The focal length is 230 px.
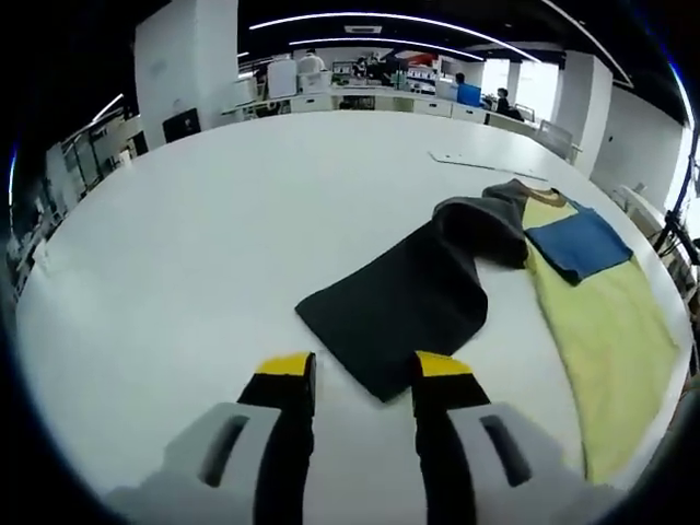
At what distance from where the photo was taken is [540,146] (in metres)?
0.736

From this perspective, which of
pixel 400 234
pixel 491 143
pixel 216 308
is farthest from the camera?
pixel 491 143

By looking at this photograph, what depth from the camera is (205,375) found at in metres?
0.113

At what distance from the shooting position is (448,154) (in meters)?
0.431

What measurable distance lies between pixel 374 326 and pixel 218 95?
9.158 feet

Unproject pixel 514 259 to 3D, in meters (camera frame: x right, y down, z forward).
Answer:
(0.144, 0.002, 0.182)

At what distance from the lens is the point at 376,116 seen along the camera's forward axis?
718 millimetres

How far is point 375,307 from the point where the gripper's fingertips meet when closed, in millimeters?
35

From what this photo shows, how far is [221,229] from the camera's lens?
0.233 m

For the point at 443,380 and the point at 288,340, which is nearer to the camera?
the point at 443,380

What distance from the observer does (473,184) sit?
33.0 centimetres

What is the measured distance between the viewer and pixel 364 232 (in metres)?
0.226

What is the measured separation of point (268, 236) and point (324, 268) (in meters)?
0.077

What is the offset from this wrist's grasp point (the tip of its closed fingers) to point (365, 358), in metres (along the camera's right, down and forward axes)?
(0.006, 0.009, 0.003)

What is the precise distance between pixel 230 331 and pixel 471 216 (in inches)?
8.28

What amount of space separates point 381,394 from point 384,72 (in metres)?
6.038

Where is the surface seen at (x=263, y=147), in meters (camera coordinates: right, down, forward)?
(-0.237, -0.269, 0.481)

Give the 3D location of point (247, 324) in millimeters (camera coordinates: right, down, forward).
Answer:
(-81, 48, 147)

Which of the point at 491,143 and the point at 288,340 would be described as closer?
the point at 288,340

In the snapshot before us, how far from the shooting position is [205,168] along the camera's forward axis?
41.0 centimetres

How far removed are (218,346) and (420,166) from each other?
37.8 centimetres

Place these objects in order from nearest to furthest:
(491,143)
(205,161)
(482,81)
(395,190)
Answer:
(395,190), (205,161), (491,143), (482,81)

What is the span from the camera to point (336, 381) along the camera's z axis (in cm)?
12.1

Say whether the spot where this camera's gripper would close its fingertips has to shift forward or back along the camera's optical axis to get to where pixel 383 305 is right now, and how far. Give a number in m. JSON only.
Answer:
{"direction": "forward", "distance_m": 0.029}

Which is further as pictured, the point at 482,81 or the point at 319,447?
the point at 482,81

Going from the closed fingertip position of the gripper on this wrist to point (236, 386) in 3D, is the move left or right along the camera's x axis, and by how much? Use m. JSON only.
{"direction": "left", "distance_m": 0.074}

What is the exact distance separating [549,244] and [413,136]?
0.448m
